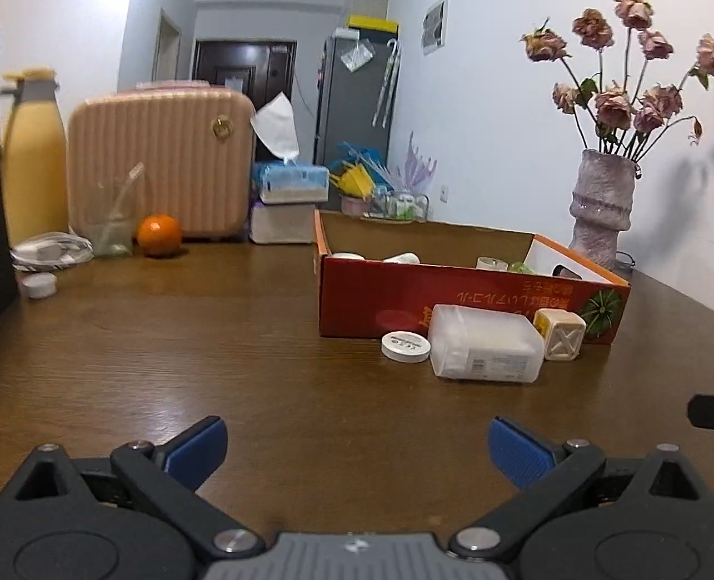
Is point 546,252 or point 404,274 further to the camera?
point 546,252

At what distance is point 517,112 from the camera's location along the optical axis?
4.626 feet

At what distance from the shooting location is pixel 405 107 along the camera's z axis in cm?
270.7

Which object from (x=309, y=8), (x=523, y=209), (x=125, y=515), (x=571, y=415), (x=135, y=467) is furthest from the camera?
(x=309, y=8)

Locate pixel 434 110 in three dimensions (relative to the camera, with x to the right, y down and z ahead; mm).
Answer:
(440, -1041, 2212)

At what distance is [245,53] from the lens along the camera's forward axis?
4.12m

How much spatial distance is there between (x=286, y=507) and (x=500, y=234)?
1.633ft

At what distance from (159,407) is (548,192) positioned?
133.1cm

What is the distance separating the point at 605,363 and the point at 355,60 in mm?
3100

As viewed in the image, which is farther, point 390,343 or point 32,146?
point 32,146

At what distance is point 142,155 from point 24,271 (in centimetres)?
24.1

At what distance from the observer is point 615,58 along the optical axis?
0.85 m

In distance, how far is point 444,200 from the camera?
2075mm

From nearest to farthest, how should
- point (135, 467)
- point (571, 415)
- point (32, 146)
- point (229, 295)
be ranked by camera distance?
1. point (135, 467)
2. point (571, 415)
3. point (229, 295)
4. point (32, 146)

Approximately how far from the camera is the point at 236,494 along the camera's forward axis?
180 mm

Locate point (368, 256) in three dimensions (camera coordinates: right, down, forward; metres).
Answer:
(0.015, -0.046, 0.562)

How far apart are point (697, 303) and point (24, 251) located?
3.820 ft

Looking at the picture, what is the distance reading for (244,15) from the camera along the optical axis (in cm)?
390.6

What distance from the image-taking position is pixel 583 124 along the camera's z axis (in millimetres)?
1052

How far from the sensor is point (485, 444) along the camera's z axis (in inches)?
9.22

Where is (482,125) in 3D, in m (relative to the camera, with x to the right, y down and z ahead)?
(0.550, -0.735, 1.688)

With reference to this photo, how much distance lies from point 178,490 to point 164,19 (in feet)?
13.19

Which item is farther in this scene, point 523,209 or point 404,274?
point 523,209
